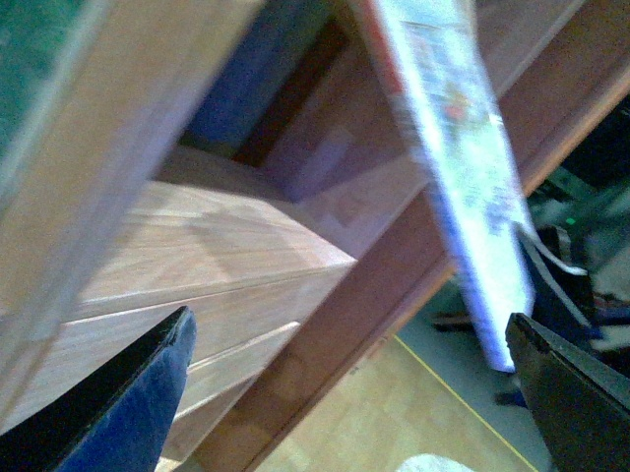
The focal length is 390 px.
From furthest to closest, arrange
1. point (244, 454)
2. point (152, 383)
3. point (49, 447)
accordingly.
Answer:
point (244, 454) → point (152, 383) → point (49, 447)

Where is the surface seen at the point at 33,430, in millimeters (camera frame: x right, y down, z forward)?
(-44, 30, 61)

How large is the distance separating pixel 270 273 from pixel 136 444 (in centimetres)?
41.5

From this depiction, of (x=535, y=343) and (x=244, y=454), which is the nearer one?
(x=535, y=343)

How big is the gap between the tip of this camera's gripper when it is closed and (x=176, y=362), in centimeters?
4.3

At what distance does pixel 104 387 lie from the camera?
71 mm

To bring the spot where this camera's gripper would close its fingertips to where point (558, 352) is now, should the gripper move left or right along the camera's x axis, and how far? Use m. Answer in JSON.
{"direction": "right", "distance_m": 0.044}

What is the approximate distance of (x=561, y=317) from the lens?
0.800 feet

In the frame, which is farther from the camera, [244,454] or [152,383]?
[244,454]

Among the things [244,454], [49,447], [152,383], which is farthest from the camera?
[244,454]

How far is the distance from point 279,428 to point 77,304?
0.783 meters

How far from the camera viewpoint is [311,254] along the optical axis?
62.1 centimetres

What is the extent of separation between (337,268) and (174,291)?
0.323 metres

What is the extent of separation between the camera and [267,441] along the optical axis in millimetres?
936

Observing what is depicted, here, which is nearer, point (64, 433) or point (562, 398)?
point (64, 433)

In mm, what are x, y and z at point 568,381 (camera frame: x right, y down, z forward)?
(53, 29, 81)

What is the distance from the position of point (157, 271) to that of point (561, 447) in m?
0.329

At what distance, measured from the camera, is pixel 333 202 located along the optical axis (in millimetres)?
727

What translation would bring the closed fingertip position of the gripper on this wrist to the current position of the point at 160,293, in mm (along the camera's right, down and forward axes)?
(-140, 23, 232)

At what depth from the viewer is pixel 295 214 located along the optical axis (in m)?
0.717

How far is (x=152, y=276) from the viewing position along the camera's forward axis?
336 millimetres

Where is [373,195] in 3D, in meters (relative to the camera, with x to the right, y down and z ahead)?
(0.104, -0.082, 0.695)

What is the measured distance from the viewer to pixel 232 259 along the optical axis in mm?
463

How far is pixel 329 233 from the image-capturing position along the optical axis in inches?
28.90

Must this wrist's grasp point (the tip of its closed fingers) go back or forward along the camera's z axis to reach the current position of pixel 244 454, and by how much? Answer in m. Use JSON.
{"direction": "forward", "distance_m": 0.872}

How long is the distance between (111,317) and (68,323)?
1.38 inches
